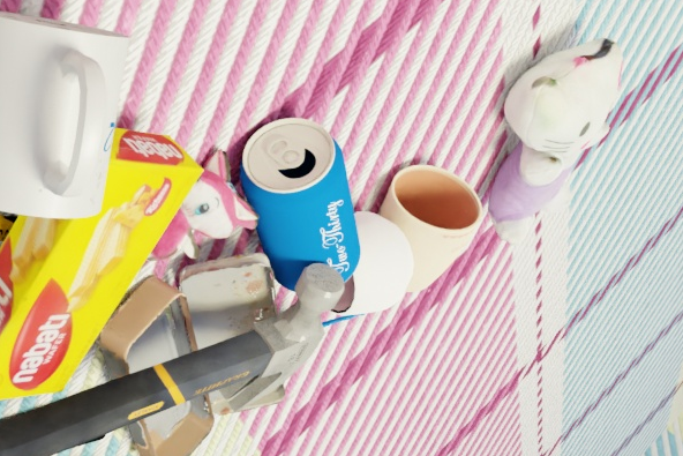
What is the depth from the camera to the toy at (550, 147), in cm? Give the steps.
Edge pixels: (620, 48), (489, 215)
True span parallel to the image plane ≈ 21.3 cm
Span in the image = sqrt((620 - 489)^2 + (215 - 48)^2) = 212 px
Focal length ≈ 1060 px
Distance = focal length * true span / span in the image = 1060 * 21.3 / 212 = 106.5 cm
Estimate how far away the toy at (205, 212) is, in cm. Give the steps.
Edge pixels: (152, 256), (249, 206)
True span parallel to the image plane ≈ 7.7 cm
Span in the image = sqrt((249 - 152)^2 + (256 - 206)^2) = 109 px
Distance = focal length * true span / span in the image = 1060 * 7.7 / 109 = 74.9 cm
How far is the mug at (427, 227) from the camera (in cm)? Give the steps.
Edge pixels: (400, 169), (439, 277)
True span parallel to the image plane ≈ 10.8 cm
Span in the image = sqrt((439 - 400)^2 + (277 - 169)^2) = 115 px
Distance = focal length * true span / span in the image = 1060 * 10.8 / 115 = 99.5 cm
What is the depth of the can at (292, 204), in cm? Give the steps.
Edge pixels: (261, 126), (294, 288)
True span parallel to the image plane ≈ 13.0 cm
Span in the image = sqrt((294 - 261)^2 + (288 - 126)^2) = 165 px
Distance = focal length * true span / span in the image = 1060 * 13.0 / 165 = 83.5 cm
